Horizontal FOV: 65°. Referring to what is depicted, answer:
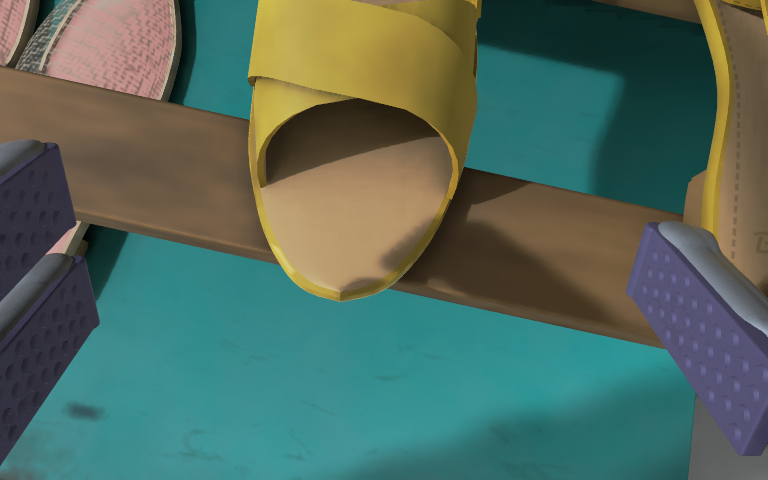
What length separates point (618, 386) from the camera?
359 mm

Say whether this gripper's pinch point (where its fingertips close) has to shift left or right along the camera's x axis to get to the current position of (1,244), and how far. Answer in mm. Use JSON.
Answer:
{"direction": "left", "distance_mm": 60}

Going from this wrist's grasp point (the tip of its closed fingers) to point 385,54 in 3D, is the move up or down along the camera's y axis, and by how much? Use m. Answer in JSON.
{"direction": "up", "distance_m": 0.054}

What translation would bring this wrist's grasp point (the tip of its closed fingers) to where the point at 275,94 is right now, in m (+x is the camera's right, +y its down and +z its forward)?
(-0.028, -0.045, 0.047)

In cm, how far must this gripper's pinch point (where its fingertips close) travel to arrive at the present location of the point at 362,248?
6.3

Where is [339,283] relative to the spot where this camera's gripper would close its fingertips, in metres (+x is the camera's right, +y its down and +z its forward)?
(-0.009, 0.012, 0.059)

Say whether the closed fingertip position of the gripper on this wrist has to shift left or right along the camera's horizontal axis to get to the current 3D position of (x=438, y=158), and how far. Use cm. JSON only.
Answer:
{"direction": "right", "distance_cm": 2.3}

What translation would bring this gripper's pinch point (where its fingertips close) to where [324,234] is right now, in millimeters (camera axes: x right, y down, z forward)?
(-15, -3, 64)

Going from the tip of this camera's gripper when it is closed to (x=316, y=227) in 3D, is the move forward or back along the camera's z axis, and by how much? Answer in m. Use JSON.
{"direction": "forward", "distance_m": 0.065}

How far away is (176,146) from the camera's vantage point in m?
0.211

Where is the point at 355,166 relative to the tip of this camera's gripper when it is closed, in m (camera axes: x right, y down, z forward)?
(-0.005, -0.026, 0.071)

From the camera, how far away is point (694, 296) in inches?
4.38

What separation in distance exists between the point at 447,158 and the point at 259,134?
0.063 meters

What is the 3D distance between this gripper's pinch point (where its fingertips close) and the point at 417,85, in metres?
0.063

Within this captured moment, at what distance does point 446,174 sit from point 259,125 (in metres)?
0.064

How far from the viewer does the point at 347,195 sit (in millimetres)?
201

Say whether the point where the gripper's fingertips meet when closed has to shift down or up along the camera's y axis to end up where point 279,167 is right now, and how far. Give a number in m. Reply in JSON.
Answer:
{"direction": "up", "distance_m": 0.026}

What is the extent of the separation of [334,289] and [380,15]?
0.272 feet

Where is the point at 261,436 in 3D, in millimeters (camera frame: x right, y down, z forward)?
(-69, 111, 343)

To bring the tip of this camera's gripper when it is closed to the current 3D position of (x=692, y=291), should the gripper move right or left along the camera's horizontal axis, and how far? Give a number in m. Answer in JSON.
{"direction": "right", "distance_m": 0.062}
